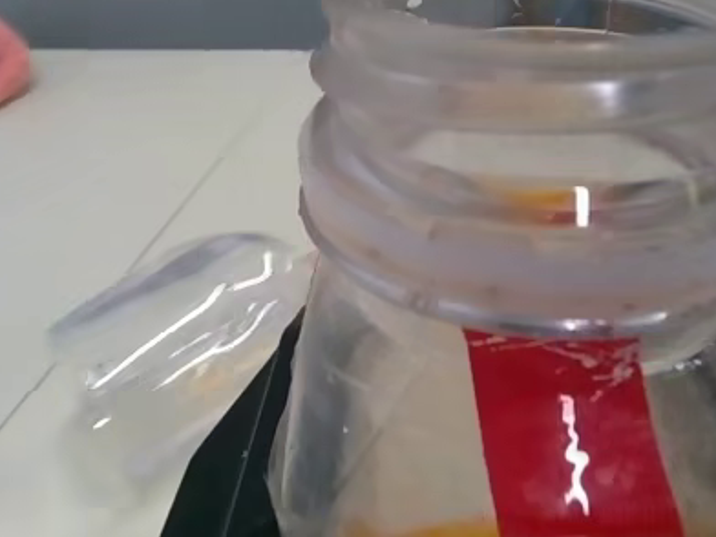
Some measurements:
1. What's farther from the viewpoint: point <278, 468> or point <11, 400>?
Point <11, 400>.
2. does point <190, 258> sit further than 30 cm away from the lens
No.
3. Camera-wise, point <196, 225> or point <238, 422>, which is closer?
Point <238, 422>.
4. What's the range from the camera to point <6, 52>?
Approximately 57.8 cm.
5. Let me check the distance from point <238, 422> to point <11, 400>.
Approximately 25.7 cm.
6. Can you tell how far point <242, 455> is from the camera?
Approximately 6.9 cm.
